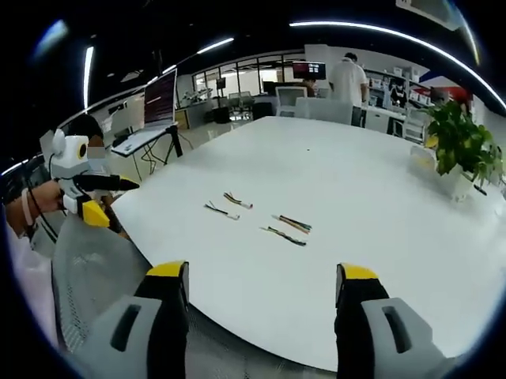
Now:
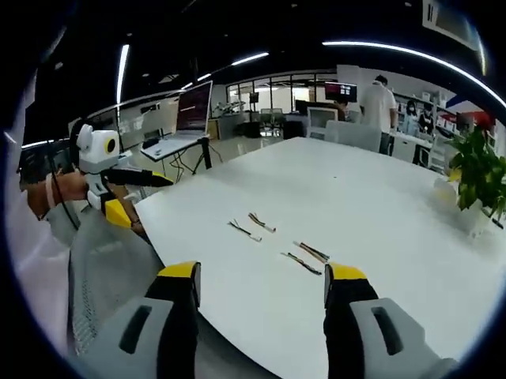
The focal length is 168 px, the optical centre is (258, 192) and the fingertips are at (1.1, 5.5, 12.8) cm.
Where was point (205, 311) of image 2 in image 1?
[194, 300]
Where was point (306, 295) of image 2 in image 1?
[292, 267]
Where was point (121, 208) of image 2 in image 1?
[98, 207]
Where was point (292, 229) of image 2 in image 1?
[269, 203]
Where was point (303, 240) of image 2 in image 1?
[282, 213]
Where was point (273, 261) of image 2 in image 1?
[254, 237]
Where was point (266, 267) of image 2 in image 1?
[247, 244]
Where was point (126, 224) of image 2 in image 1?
[105, 223]
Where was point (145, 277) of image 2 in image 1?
[129, 274]
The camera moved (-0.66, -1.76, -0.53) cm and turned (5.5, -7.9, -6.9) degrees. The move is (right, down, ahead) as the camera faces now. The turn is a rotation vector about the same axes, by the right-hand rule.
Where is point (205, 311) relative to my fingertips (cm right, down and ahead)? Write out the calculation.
In image 1: (194, 300)
Lens distortion: too large to triangulate
Depth by eye ≈ 20.3 cm
Right of the camera ≈ -8.4 cm
Down from the camera ≈ 18.6 cm
From the fingertips = (right, down, depth) - fingertips = (-8.4, 18.6, 20.3) - (1.1, 5.5, 12.8) = (-9.5, 13.1, 7.5) cm
Between the fingers? no
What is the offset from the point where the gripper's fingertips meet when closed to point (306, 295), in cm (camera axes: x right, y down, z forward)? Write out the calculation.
In image 1: (292, 267)
Lens distortion: too large to triangulate
Depth by eye ≈ 22.2 cm
Right of the camera ≈ 7.5 cm
Down from the camera ≈ 16.4 cm
From the fingertips = (right, down, depth) - fingertips = (7.5, 16.4, 22.2) - (1.1, 5.5, 12.8) = (6.4, 10.9, 9.4) cm
Between the fingers? no
